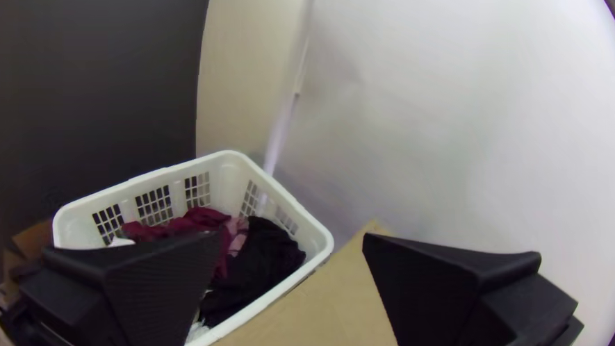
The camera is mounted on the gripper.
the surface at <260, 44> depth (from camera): 700 mm
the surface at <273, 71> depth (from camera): 706 mm
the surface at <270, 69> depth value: 709 mm
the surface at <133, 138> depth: 882 mm
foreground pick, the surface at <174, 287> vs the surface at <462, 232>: the surface at <174, 287>
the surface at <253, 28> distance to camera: 693 mm
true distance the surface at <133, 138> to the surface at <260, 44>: 717 mm
